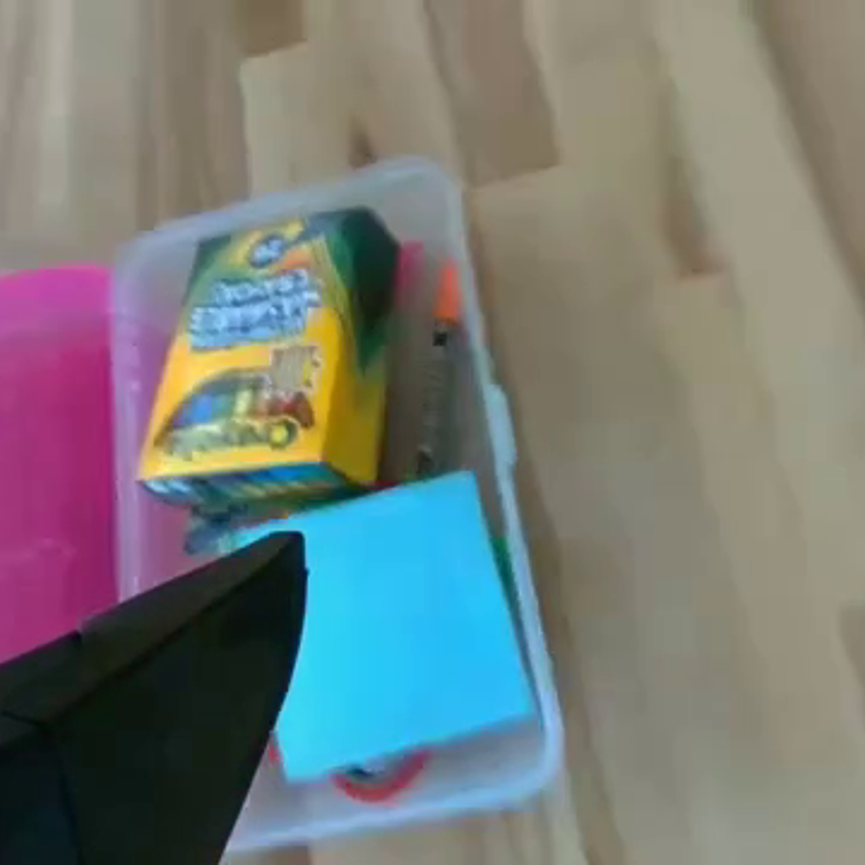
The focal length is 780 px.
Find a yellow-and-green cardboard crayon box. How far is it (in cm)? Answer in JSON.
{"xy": [275, 385], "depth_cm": 24.4}
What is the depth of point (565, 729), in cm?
24.3
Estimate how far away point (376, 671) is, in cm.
22.5
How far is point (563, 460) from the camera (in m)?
0.270
